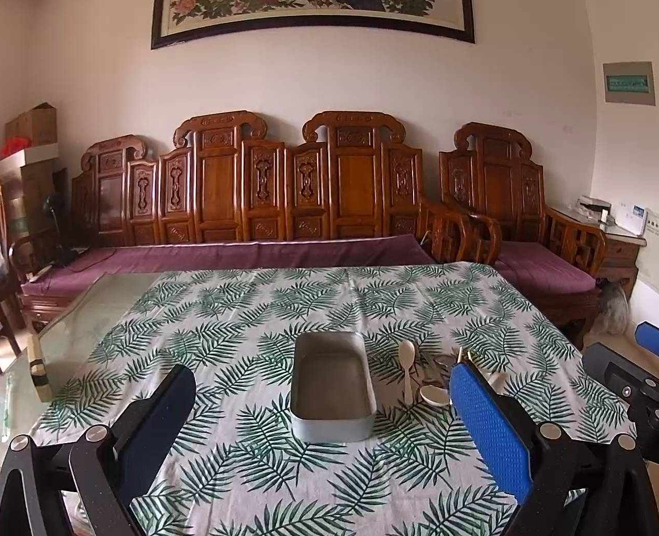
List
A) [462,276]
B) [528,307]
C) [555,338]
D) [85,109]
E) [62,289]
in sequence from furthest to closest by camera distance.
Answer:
[85,109] > [62,289] > [462,276] > [528,307] > [555,338]

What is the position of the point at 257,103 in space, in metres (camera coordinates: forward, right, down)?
(1.466, -0.369, -0.855)

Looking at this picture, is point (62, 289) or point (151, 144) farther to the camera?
point (151, 144)

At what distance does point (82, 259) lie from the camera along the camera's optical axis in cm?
135.9

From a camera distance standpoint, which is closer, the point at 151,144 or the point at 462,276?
the point at 462,276

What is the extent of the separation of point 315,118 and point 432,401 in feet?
4.67

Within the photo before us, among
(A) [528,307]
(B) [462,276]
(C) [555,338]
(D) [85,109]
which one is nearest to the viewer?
(C) [555,338]

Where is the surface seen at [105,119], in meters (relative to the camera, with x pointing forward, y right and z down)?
(1.409, -1.345, -0.912)

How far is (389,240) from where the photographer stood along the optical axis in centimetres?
152.1

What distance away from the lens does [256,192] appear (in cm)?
154.3

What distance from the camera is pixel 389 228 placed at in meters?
1.59

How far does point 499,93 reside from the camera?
56.67 inches

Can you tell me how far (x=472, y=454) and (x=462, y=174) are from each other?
1501 millimetres

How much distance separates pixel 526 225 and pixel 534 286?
678 millimetres

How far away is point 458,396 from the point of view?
10.8cm

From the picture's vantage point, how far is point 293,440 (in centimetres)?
40.8

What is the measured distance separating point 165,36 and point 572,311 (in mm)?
2497

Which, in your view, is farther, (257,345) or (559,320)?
(559,320)

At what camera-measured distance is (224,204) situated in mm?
1548

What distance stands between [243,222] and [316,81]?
2.717 ft

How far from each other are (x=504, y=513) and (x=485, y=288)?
2.210 ft

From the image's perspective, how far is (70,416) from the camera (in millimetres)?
378

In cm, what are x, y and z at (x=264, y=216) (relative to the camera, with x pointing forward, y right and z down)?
(156.3, -32.7, -26.0)
